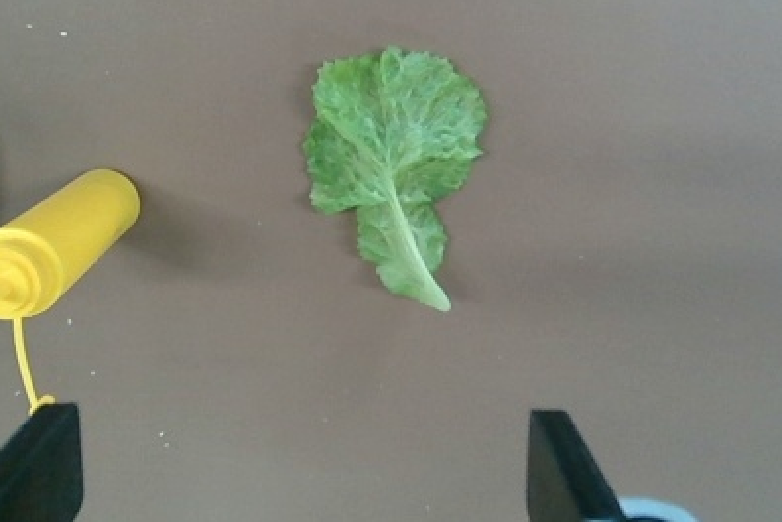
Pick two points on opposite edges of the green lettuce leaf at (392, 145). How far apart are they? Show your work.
Actual span ~ 14.0 cm
Endpoints: (369, 261), (411, 51)
Span in pixels = sqrt((411 - 369)**2 + (261 - 51)**2) = 214 px
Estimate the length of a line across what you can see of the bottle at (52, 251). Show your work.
Actual span ~ 4.4 cm
Endpoints: (18, 217), (78, 277)
Span in pixels = sqrt((78 - 18)**2 + (277 - 217)**2) = 85 px
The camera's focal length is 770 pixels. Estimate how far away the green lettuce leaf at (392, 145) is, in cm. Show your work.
Depth = focal length * actual span / span in pixels = 770 * 14.0 / 214 = 50.4 cm
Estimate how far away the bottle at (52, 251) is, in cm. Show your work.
Depth = focal length * actual span / span in pixels = 770 * 4.4 / 85 = 39.9 cm
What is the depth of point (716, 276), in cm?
52.1
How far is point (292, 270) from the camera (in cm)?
52.7
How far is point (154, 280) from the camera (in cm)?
53.2
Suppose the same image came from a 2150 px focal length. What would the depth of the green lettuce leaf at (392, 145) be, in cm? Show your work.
Depth = focal length * actual span / span in pixels = 2150 * 14.0 / 214 = 140.7 cm
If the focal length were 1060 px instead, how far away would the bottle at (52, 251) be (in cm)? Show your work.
Depth = focal length * actual span / span in pixels = 1060 * 4.4 / 85 = 54.9 cm
